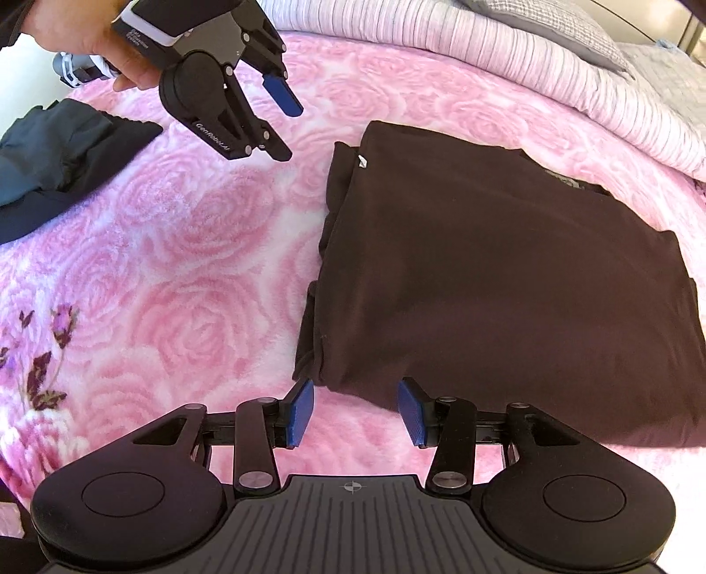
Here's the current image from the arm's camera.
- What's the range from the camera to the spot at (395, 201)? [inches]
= 11.2
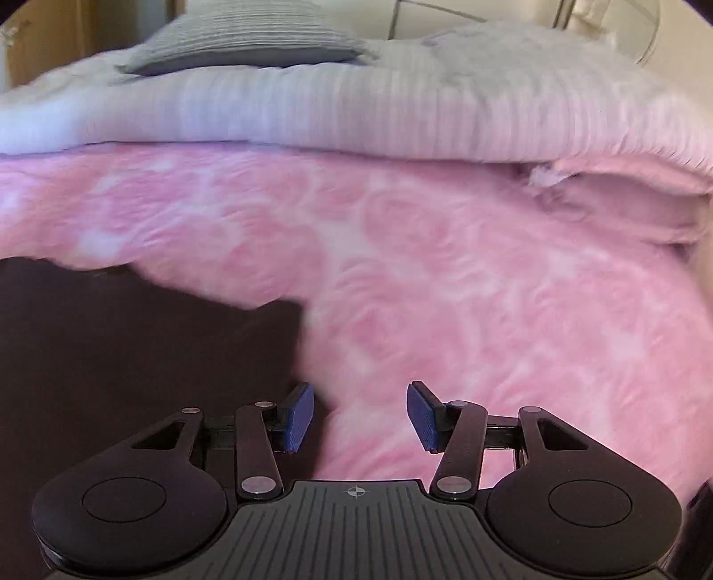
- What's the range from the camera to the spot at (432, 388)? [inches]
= 9.8
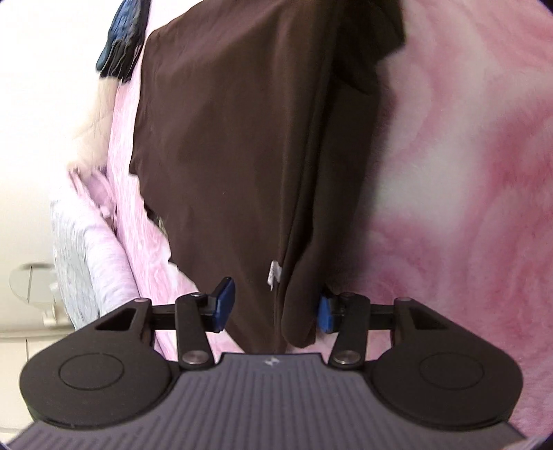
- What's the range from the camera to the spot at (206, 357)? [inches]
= 2.4
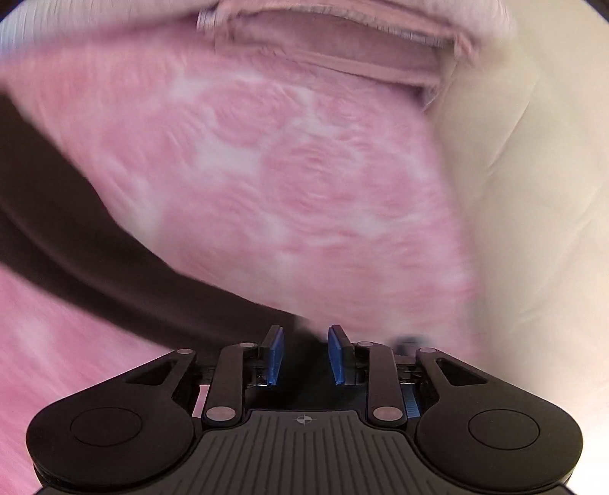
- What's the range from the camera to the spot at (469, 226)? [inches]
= 14.5
